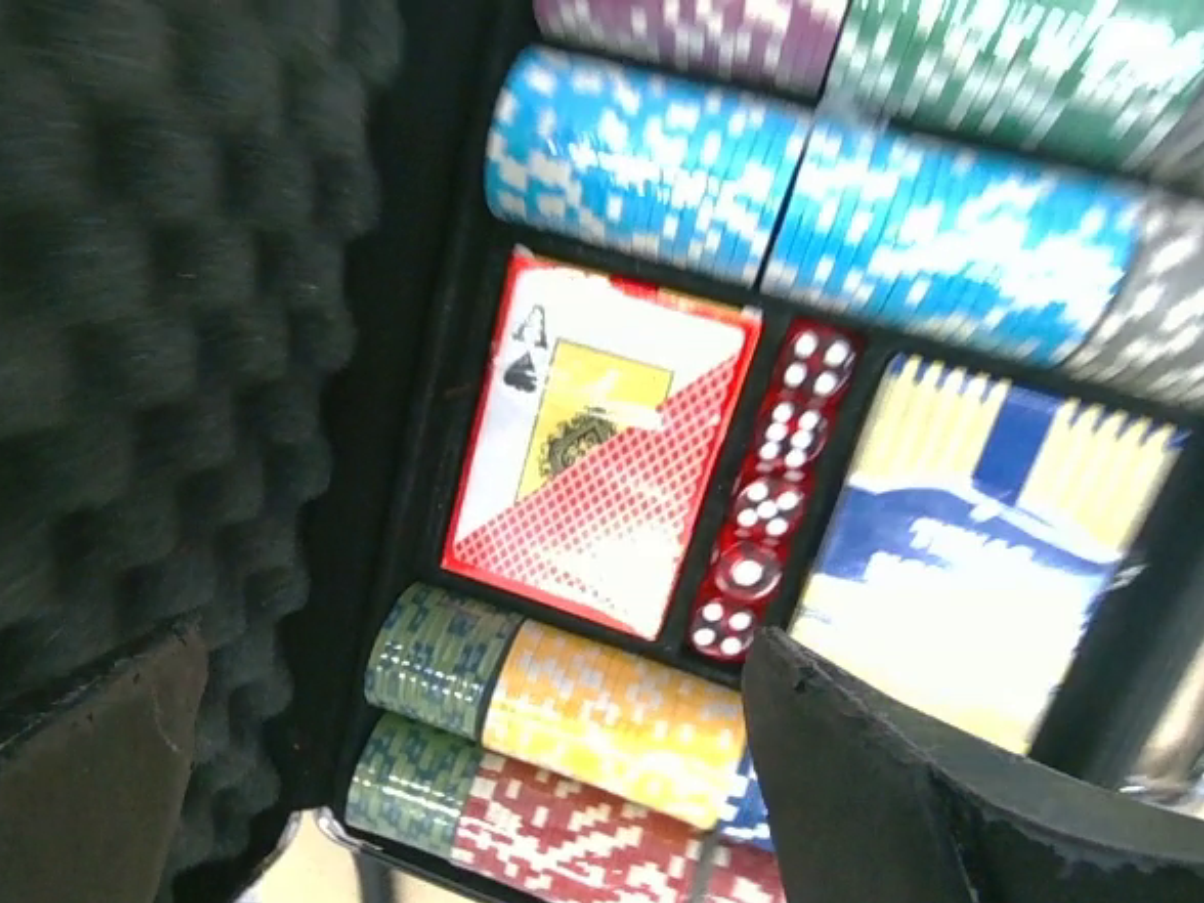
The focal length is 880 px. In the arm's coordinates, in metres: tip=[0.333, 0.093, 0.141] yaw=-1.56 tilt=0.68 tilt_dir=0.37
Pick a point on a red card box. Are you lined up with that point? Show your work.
Red card box: at (598, 471)
Spot straight below the gripper: (586, 516)
Error right in the picture ≈ 0.003 m
Error up in the picture ≈ 0.012 m
Picture right, in the arm's axes = (cos(yaw), sin(yaw)) = (cos(-1.56), sin(-1.56)) = (0.011, -1.000)
Picture up, in the arm's axes = (-sin(yaw), cos(yaw)) = (1.000, 0.011)
Move = error right × picture right + error up × picture up = 0.003 × (0.011, -1.000) + 0.012 × (1.000, 0.011) = (0.012, -0.003) m
Target = tip + move = (0.333, 0.093) + (0.012, -0.003) = (0.345, 0.090) m
Distance to move = √(0.012² + (-0.003)²) = 0.012 m
Lined up (within 0.02 m)? 0.012 < 0.02, so yes
